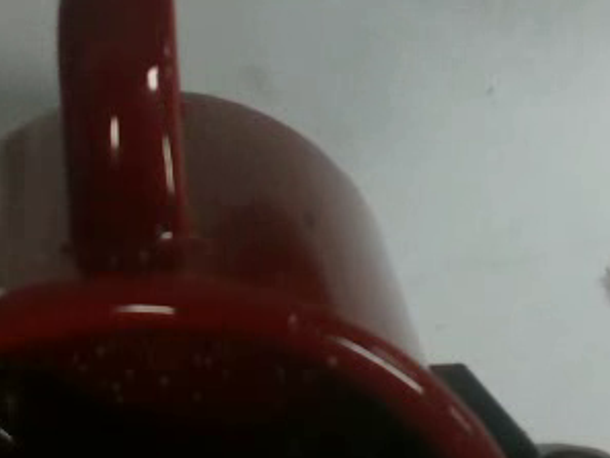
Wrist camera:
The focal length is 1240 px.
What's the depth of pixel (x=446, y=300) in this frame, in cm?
27.4 cm
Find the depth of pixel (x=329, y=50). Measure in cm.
26.3 cm
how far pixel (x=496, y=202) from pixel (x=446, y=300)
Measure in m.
0.024 m
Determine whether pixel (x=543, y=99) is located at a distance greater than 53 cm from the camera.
no
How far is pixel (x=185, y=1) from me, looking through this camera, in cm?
25.6 cm
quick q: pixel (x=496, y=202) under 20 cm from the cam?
no
